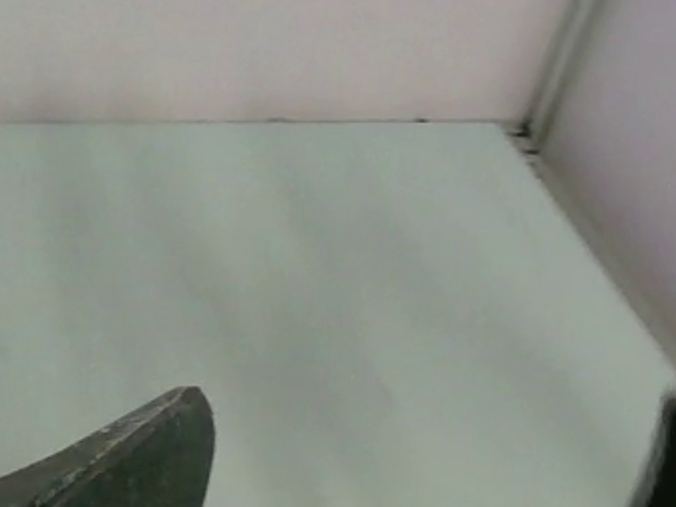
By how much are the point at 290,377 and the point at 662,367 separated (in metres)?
0.29

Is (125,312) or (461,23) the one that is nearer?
(125,312)

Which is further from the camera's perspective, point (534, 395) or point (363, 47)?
point (363, 47)

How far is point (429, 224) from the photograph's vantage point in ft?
2.36

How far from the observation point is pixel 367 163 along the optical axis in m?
0.77

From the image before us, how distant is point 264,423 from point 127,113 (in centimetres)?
34.1

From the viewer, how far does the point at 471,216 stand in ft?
2.43

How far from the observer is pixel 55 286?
23.42 inches

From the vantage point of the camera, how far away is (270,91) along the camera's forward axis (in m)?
0.80

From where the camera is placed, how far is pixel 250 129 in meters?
0.77

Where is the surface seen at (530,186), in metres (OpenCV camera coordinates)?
(0.179, -0.063, 0.790)

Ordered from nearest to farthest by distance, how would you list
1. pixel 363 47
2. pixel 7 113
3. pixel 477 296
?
pixel 477 296
pixel 7 113
pixel 363 47

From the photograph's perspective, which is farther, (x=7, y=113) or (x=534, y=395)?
(x=7, y=113)

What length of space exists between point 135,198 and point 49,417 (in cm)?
20.5

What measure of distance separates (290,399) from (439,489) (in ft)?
0.36

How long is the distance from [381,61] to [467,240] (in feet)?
0.67

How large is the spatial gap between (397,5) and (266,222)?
0.799 ft

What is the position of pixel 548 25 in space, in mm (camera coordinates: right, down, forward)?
(209, -225, 845)

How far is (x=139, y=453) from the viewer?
0.395 ft

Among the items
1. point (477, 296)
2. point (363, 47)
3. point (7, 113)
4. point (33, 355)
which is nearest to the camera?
point (33, 355)

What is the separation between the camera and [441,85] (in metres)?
0.85

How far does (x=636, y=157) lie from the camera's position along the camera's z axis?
0.79 meters

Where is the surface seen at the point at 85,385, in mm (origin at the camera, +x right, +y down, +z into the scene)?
(-148, 80, 542)
